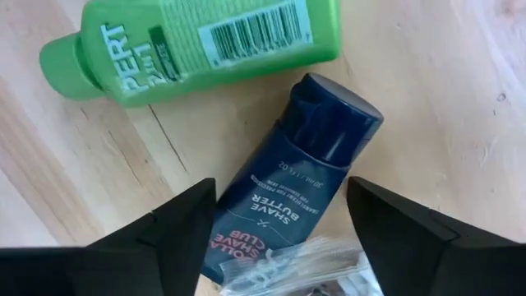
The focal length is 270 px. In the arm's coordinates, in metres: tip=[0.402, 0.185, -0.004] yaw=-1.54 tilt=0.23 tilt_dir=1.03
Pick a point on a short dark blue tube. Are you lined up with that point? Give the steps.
Short dark blue tube: pixel (296, 181)
Spot straight below the gripper: (287, 192)
Gap right in the picture ≈ 0.004 m
Gap up in the picture ≈ 0.014 m
Picture right, in the arm's axes = (cos(yaw), sin(yaw)) = (cos(-1.54), sin(-1.54)) = (0.031, -1.000)
Picture up, in the arm's axes = (-sin(yaw), cos(yaw)) = (1.000, 0.031)
Move = gap right × picture right + gap up × picture up = 0.004 × (0.031, -1.000) + 0.014 × (1.000, 0.031) = (0.014, -0.004) m
New position = tip + move = (0.402, 0.185) + (0.014, -0.004) = (0.416, 0.181) m
Length of the move = √(0.014² + (-0.004)²) = 0.015 m
Lined up (within 0.02 m)? 0.015 < 0.02, so yes
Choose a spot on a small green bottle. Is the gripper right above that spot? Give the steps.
Small green bottle: pixel (198, 44)
Spot straight below the gripper: (287, 192)
Gap right in the picture ≈ -0.023 m
Gap up in the picture ≈ 0.054 m
Picture right, in the arm's axes = (cos(yaw), sin(yaw)) = (cos(-1.54), sin(-1.54)) = (0.031, -1.000)
Picture up, in the arm's axes = (-sin(yaw), cos(yaw)) = (1.000, 0.031)
Move = gap right × picture right + gap up × picture up = -0.023 × (0.031, -1.000) + 0.054 × (1.000, 0.031) = (0.053, 0.025) m
New position = tip + move = (0.402, 0.185) + (0.053, 0.025) = (0.455, 0.210) m
Length of the move = √(0.053² + 0.025²) = 0.059 m
Lined up (within 0.02 m)? 0.059 ≥ 0.02, so no
